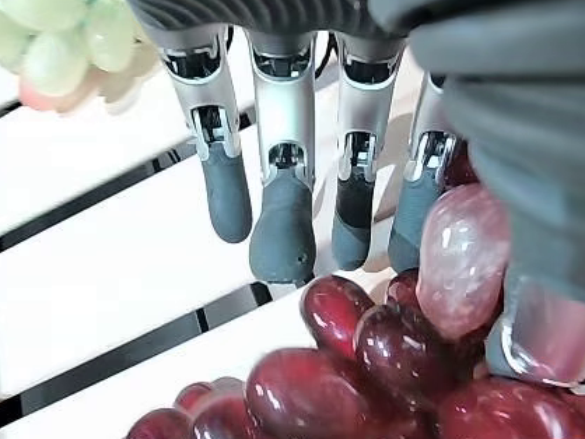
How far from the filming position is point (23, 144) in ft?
0.774

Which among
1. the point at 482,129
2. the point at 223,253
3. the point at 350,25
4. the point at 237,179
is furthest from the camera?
the point at 223,253

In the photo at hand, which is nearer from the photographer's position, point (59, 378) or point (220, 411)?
point (220, 411)

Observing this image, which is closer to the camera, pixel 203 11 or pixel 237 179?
pixel 203 11

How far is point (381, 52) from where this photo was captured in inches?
4.46

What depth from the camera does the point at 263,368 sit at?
0.299 ft

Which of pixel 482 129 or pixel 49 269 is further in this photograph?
pixel 49 269

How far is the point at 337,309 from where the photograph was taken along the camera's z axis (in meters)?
0.097

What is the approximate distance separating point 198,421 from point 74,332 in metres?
0.122

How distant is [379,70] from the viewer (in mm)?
120

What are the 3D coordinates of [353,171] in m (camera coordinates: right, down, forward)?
(0.020, -0.016, 0.145)

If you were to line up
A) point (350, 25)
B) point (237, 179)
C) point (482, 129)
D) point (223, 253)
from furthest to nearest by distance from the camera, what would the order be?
point (223, 253), point (237, 179), point (350, 25), point (482, 129)

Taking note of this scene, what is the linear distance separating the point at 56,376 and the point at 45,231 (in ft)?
0.217

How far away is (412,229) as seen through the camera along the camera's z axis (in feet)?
0.419

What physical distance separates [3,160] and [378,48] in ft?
0.682

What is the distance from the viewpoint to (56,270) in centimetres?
20.2

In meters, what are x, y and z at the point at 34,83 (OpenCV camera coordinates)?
(-0.113, -0.059, 0.211)

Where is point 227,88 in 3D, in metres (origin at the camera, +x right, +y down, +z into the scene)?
(-0.017, -0.035, 0.126)

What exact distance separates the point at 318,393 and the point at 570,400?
4.6 cm

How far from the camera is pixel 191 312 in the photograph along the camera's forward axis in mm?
175

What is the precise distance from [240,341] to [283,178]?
2.73 inches

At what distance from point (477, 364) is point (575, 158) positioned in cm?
5.2

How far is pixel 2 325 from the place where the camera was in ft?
0.663
